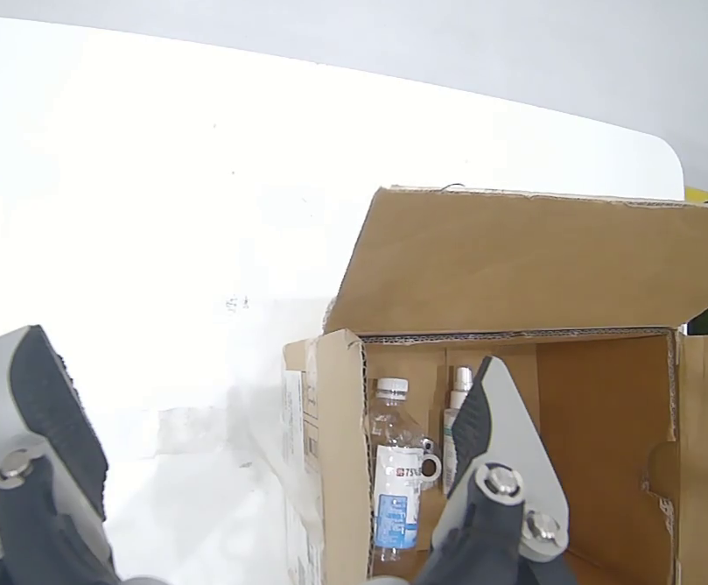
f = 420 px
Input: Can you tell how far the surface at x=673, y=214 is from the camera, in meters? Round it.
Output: 0.26 m
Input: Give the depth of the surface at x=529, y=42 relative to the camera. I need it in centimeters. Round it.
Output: 142 cm
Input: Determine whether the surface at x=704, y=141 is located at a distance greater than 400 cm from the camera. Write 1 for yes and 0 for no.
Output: 0
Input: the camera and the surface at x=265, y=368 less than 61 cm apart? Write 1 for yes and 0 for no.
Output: 1
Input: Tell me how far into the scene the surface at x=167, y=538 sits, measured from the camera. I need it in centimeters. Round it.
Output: 37 cm
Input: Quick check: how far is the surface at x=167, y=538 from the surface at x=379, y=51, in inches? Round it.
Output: 50 in
